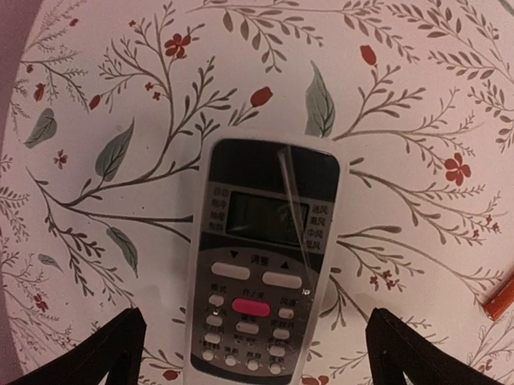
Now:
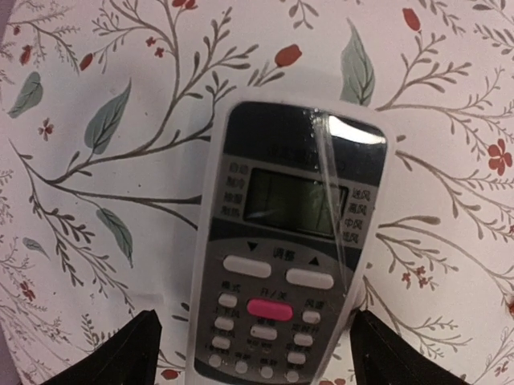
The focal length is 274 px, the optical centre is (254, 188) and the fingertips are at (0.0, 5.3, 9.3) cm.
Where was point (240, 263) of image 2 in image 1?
[225, 268]
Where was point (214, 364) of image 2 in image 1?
[207, 358]
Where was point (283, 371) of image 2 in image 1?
[266, 364]
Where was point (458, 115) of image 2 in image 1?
[413, 135]
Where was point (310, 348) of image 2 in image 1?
[288, 342]
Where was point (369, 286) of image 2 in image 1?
[340, 289]
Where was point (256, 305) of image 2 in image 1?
[240, 303]
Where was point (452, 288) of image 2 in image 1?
[420, 289]
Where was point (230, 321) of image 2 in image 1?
[219, 318]
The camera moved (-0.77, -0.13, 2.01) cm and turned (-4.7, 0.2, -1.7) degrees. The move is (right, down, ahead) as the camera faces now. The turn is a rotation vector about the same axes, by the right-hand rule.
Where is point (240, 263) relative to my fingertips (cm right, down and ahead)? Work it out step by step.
In image 1: (225, 268)
Lens distortion: small
Corrected for the turn = (225, 268) rotated by (4.7, -0.2, 1.7) degrees = (223, 243)
Disparity in y = 243 − 263 = -20 px
Pixels from centre = 243 − 188 = 55 px
Depth = (focal length × move down − pixels from centre × move ahead) / disparity = (274 × (-0.13) − 55 × 2.01) / (-20) = (-35.62 − 110.55) / (-20) = -146.17 / (-20) = 7.3 cm
Right of the camera = (x − centre x) × depth / focal length = (240 − 254) × 7.3 / 274 = -0.4 cm
Down from the camera = (y − centre y) × depth / focal length = (263 − 188) × 7.3 / 274 = 2.0 cm
From the fingertips = (right, down, depth) − fingertips = (-0.4, 2.0, 7.3) − (0.0, 5.3, 9.3) = (-0.4, -3.3, -2.0) cm
Between the fingers? no
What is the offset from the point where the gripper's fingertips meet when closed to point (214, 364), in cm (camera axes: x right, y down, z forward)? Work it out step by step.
In image 1: (207, 358)
Lens distortion: large, but it mostly cancels out here
Corrected for the turn = (207, 358) rotated by (4.7, -0.2, 1.7) degrees = (204, 327)
Disparity in y = 327 − 364 = -37 px
Pixels from centre = 327 − 188 = 139 px
Depth = (focal length × move down − pixels from centre × move ahead) / disparity = (274 × (-0.13) − 139 × 2.01) / (-37) = (-35.62 − 279.39) / (-37) = -315.01 / (-37) = 8.5 cm
Right of the camera ≈ -1.5 cm
Down from the camera ≈ 6.4 cm
From the fingertips = (right, down, depth) − fingertips = (-1.5, 6.4, 8.5) − (0.0, 5.3, 9.3) = (-1.5, 1.1, -0.8) cm
Between the fingers? yes
